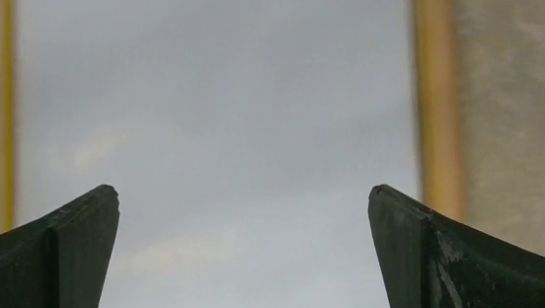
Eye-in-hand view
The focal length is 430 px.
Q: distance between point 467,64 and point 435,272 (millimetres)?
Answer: 209 mm
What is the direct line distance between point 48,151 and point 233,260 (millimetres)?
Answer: 166 mm
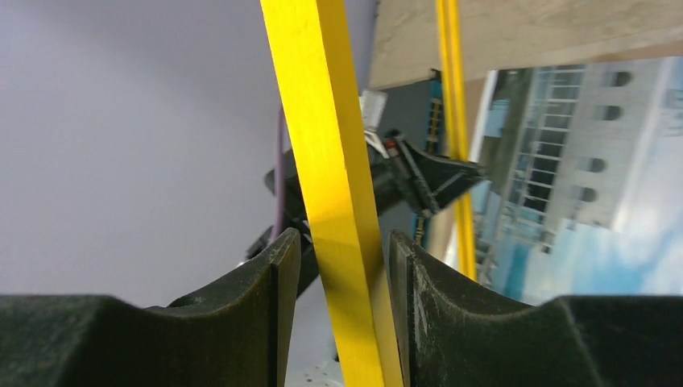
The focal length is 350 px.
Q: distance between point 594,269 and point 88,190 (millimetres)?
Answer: 766 mm
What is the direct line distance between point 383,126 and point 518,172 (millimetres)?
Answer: 281 mm
